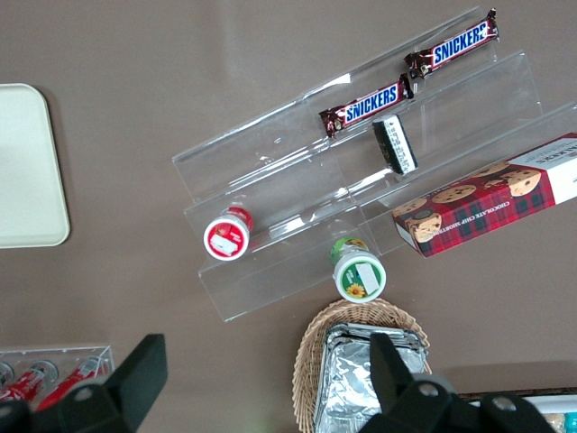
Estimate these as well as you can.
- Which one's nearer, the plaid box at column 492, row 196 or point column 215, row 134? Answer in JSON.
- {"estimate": "plaid box at column 492, row 196"}
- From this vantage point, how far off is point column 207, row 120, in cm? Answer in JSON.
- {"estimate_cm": 54.3}
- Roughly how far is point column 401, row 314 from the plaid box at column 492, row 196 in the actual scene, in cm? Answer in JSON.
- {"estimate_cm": 28.5}
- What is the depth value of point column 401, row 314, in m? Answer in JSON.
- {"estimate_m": 0.578}
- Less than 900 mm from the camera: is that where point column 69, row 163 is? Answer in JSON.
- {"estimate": true}
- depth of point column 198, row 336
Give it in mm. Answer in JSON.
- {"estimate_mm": 626}
